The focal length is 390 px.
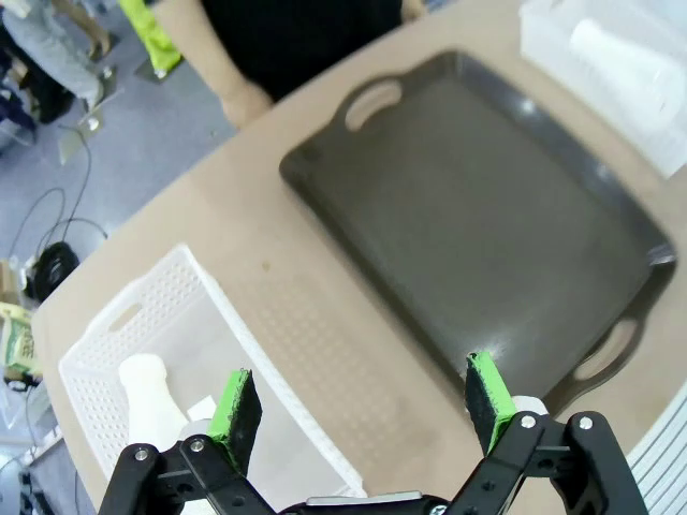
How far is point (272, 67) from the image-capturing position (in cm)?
56.9

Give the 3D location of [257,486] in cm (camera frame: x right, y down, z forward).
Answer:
(-8.4, 21.9, 33.2)

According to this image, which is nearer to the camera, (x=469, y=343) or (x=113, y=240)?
(x=469, y=343)

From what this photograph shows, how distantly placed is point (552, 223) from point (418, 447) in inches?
10.32

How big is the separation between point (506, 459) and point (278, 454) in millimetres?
311

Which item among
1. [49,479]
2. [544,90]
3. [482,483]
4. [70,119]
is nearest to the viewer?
[482,483]

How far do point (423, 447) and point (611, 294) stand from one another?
0.24m

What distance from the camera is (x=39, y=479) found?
3.934 feet

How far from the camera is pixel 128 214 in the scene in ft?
4.90

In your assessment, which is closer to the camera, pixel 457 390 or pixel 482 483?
pixel 482 483

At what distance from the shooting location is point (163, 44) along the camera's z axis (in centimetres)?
166.5

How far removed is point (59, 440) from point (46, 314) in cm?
134.7

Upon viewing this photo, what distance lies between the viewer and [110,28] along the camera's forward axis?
215.1 cm

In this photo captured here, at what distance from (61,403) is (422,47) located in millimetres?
691

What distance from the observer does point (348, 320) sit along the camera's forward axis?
0.38 m

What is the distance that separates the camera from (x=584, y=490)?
2.86 inches

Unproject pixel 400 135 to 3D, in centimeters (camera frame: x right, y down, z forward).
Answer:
(6.7, -14.7, 43.0)

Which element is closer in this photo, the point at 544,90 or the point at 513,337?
the point at 513,337

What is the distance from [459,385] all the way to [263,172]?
0.32 m

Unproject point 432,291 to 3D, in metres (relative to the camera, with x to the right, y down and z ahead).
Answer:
(0.086, 0.027, 0.366)

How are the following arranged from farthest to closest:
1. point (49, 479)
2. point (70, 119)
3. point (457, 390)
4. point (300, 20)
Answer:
point (70, 119) > point (49, 479) > point (300, 20) > point (457, 390)

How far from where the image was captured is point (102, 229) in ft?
4.91

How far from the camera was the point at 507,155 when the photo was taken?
400mm
